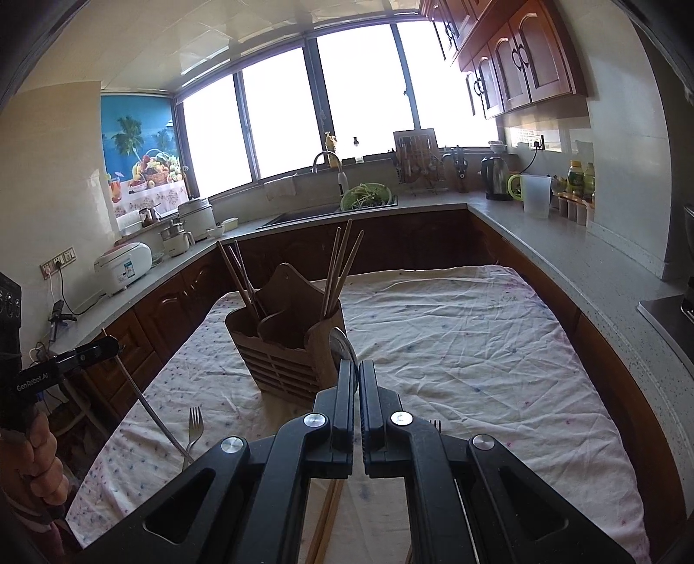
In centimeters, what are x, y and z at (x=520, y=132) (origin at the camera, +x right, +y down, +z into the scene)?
(110.7, -109.2, 125.2)

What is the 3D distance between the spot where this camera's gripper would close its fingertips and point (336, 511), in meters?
0.20

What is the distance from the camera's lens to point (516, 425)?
0.25 m

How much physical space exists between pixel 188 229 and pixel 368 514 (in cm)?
191.4

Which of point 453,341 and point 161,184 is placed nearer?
point 453,341

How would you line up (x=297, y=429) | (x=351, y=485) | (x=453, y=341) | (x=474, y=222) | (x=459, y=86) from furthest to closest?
(x=459, y=86) > (x=474, y=222) > (x=453, y=341) > (x=351, y=485) > (x=297, y=429)

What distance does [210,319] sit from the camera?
643mm

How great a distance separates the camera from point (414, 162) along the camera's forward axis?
4.656 feet

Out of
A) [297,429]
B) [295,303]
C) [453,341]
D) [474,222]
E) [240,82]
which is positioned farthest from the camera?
[240,82]

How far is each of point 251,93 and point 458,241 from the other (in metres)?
1.99

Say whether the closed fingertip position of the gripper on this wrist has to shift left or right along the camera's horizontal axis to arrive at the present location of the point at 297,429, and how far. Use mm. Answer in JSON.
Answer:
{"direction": "left", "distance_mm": 18}

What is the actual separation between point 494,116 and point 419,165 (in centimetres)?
56.4

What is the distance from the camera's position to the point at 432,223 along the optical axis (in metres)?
1.23

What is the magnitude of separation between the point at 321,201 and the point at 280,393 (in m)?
1.64

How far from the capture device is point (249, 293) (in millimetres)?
359

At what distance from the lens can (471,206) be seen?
1074mm

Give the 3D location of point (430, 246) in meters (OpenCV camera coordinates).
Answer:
(0.390, -0.256, 1.285)

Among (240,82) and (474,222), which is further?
(240,82)

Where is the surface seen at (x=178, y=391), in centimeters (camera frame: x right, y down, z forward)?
(-32.4, 17.4, 39.7)

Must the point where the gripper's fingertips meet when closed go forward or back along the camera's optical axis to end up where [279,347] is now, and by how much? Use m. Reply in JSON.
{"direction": "forward", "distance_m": 0.161}

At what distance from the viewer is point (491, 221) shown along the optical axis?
0.83 m

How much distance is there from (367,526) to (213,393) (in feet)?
1.07

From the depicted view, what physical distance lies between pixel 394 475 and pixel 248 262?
1.57 m

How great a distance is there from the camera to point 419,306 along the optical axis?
521 millimetres

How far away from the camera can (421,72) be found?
1.39 meters

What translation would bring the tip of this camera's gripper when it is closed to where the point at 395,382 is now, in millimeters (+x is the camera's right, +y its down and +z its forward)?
(59, 82, 229)

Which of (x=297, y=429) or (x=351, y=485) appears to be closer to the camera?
(x=297, y=429)
